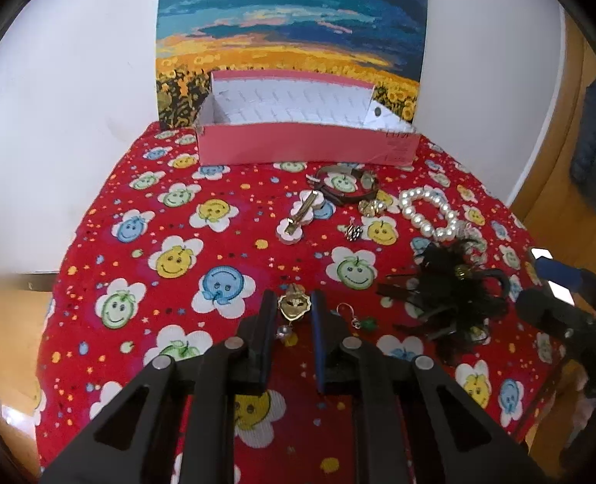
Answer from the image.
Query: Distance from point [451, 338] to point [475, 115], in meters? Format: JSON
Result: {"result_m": 0.696}
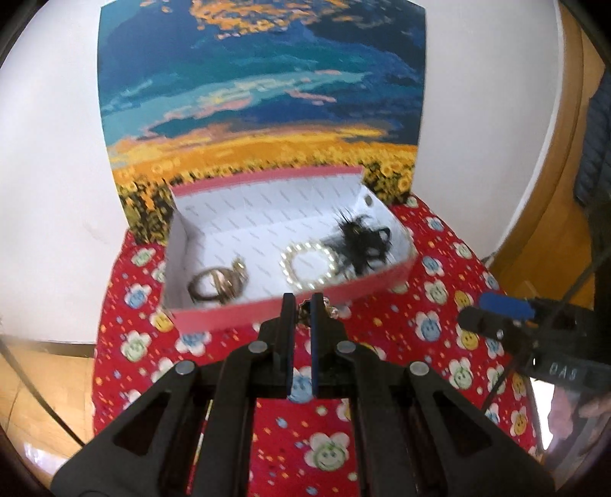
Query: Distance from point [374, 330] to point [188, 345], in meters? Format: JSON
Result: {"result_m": 0.197}
